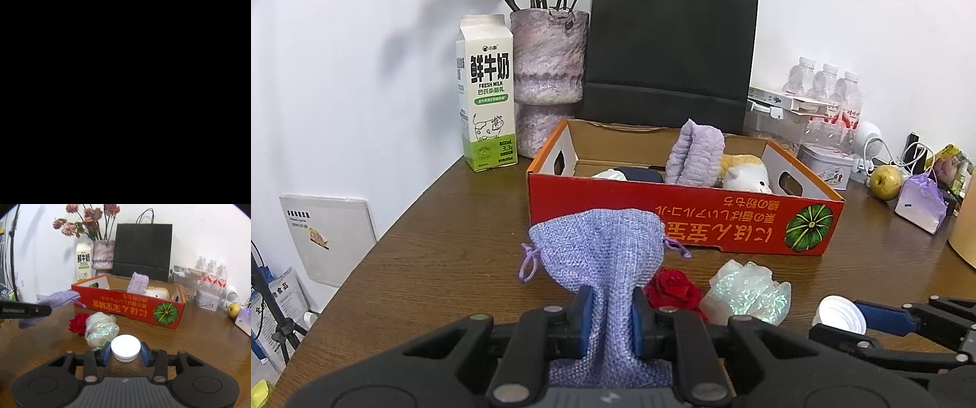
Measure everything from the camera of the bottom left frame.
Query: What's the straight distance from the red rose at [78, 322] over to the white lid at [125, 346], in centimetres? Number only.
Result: 13.6
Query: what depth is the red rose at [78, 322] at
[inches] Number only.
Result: 9.0
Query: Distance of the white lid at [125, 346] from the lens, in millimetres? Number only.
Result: 139
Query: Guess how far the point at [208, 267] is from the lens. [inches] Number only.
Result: 17.1
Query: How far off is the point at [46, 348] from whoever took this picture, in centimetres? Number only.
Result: 18.8
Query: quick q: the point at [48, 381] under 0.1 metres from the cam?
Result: Yes
